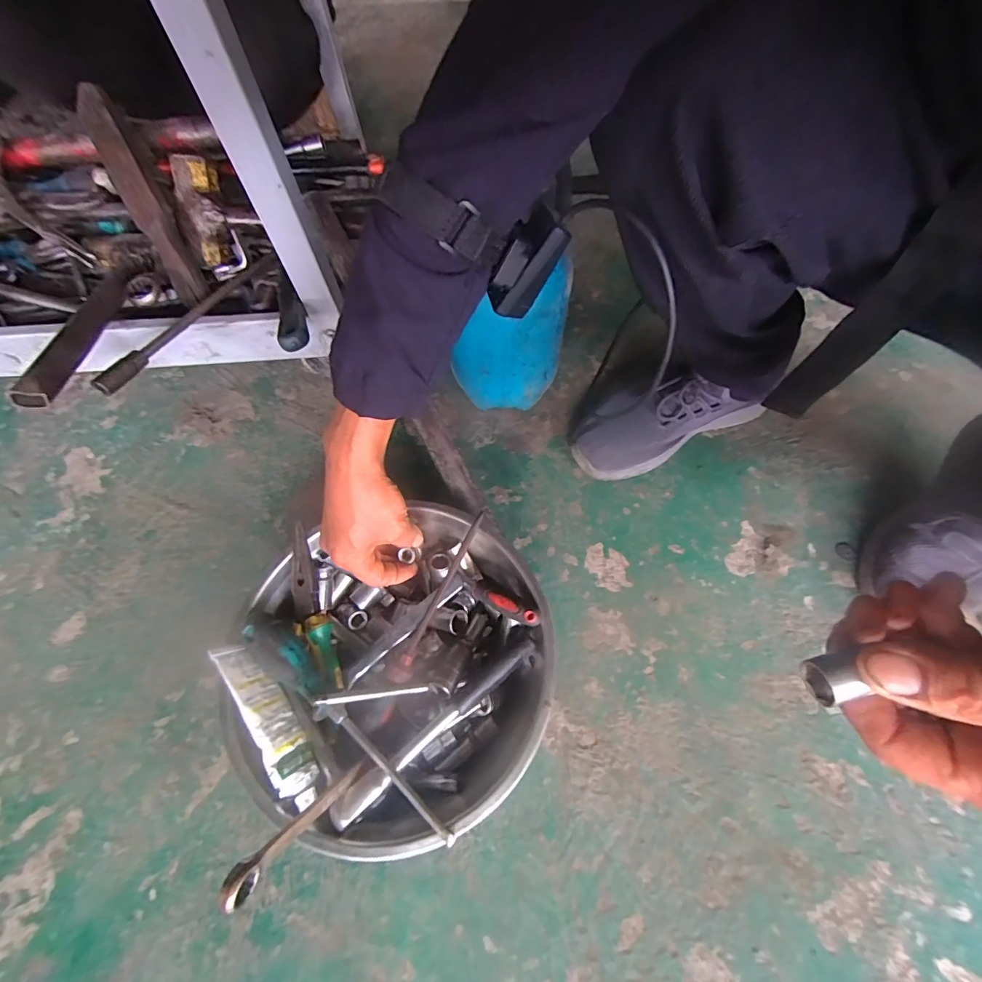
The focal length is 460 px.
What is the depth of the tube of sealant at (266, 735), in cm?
35.6
